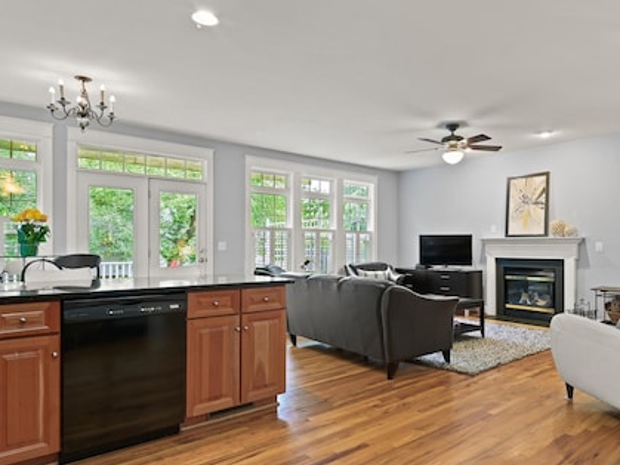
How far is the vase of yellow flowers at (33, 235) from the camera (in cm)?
287.5
